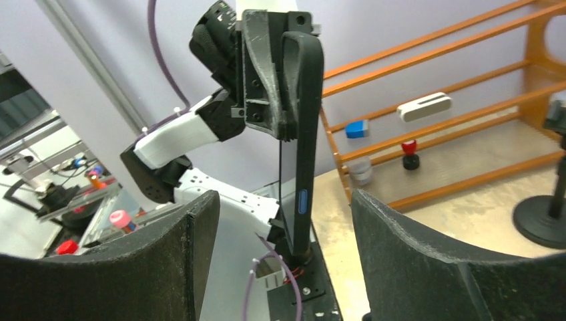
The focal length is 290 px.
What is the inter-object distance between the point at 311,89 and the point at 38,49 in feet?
2.704

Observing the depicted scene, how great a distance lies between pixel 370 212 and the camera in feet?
0.379

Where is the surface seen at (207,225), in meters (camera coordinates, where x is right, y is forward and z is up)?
(-0.035, 0.124, -0.026)

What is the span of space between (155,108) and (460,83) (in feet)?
2.356

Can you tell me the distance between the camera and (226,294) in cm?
62.3

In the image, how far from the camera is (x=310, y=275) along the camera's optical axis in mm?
589

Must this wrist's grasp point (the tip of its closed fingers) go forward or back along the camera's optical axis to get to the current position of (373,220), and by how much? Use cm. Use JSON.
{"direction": "back", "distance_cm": 3.8}

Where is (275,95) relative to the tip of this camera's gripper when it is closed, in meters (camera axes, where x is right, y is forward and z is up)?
(-0.008, 0.067, 0.067)

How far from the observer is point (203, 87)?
67.1cm

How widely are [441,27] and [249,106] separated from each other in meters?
0.635

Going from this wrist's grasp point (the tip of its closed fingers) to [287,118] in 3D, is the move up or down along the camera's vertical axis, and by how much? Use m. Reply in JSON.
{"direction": "up", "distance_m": 0.047}

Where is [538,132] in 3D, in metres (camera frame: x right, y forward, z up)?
(0.581, 0.666, 0.076)

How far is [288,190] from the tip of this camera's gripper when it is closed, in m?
0.057

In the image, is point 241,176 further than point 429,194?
Yes

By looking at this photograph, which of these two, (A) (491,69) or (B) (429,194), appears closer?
(B) (429,194)

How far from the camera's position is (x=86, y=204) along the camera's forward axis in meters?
1.340

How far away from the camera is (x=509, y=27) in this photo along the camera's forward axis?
50.5 cm

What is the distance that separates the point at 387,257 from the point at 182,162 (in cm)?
51.7

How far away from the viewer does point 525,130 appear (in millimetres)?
687

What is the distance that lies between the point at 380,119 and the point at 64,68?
77.3cm

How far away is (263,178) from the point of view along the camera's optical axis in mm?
865

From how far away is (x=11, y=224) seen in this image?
7.712 ft

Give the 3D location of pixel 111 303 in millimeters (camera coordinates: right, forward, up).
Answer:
(-37, 60, -29)

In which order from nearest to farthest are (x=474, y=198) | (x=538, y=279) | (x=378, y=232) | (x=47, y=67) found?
(x=538, y=279), (x=378, y=232), (x=474, y=198), (x=47, y=67)

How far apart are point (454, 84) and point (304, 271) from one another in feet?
1.863

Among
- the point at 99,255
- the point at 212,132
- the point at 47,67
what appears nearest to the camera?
the point at 99,255

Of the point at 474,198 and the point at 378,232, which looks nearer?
the point at 378,232
